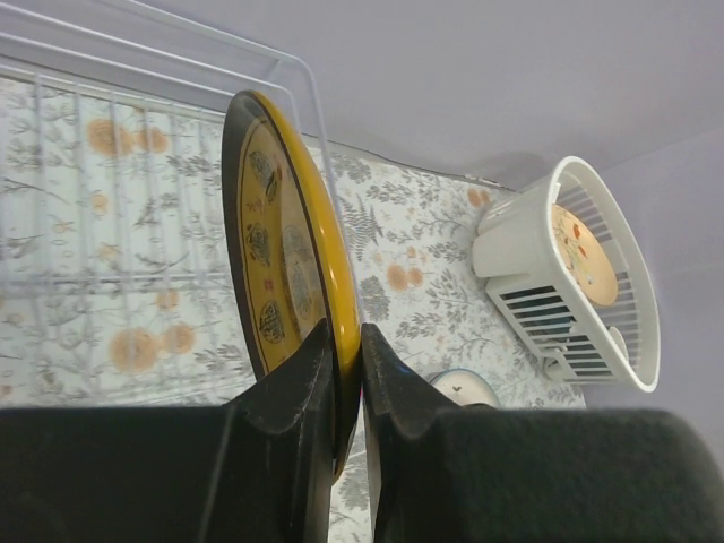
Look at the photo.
The camera is separated from the spot at pixel (653, 301) by 0.855 meters.
By my estimate, the spot at pixel (479, 113) is 0.639 meters from the camera.
The spot at pixel (229, 523) is at a depth of 0.037 meters.
From the spot at pixel (653, 301) to the spot at pixel (479, 113) it is 0.538 meters.
Straight-line distance, the spot at pixel (229, 523) to the spot at pixel (584, 338): 0.769 meters.
The 3D distance between the spot at pixel (87, 120) and the spot at pixel (257, 121) comes to 0.331 meters.
